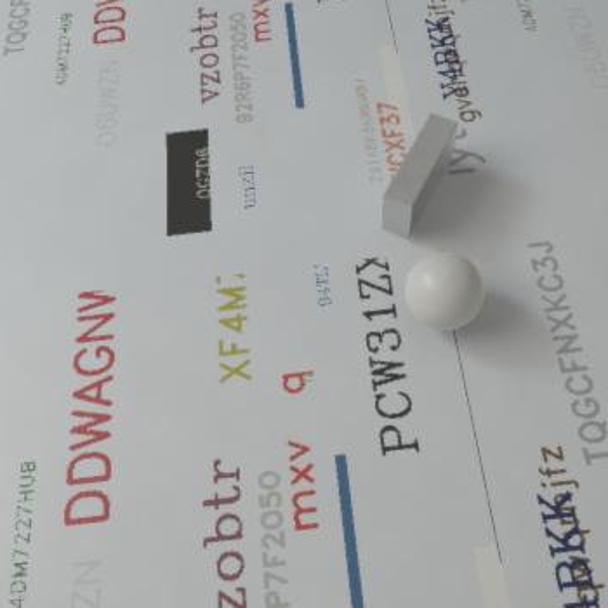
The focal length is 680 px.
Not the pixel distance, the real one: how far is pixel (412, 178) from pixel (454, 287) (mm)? 68
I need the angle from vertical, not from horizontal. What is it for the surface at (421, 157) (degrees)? 90
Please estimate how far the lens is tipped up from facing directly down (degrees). 25
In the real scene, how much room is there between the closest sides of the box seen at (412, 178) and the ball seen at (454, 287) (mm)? 24
